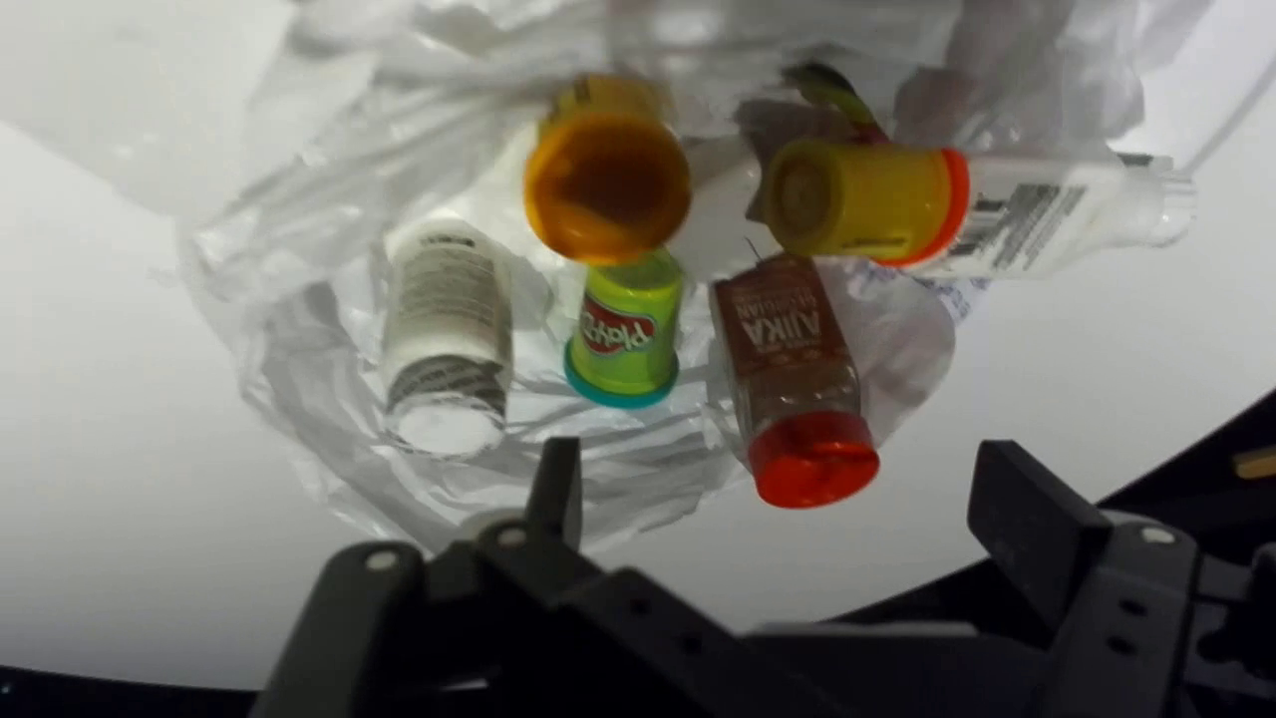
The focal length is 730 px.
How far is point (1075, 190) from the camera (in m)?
0.266
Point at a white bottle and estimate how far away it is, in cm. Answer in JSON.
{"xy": [450, 335], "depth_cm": 24.5}
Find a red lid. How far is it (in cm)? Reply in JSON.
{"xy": [812, 457], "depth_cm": 24.7}
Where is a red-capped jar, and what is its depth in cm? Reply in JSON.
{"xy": [795, 380], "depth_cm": 26.0}
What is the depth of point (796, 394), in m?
0.258
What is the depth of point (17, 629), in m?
0.515
